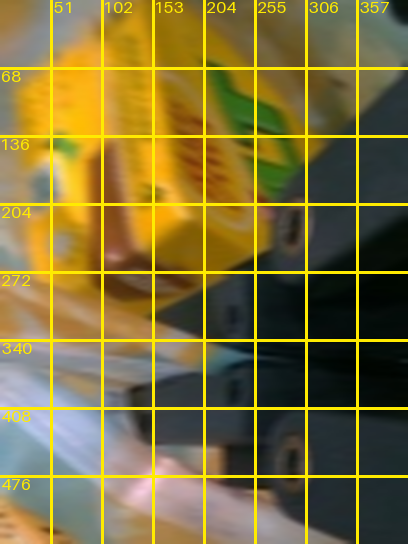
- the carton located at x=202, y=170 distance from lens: 5 inches
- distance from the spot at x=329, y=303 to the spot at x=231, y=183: 2 inches
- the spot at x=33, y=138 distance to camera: 6 inches
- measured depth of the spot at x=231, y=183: 5 inches
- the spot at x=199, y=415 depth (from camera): 4 inches
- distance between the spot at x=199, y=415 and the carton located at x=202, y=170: 2 inches
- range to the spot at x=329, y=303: 3 inches
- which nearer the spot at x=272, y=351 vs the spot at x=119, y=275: the spot at x=272, y=351
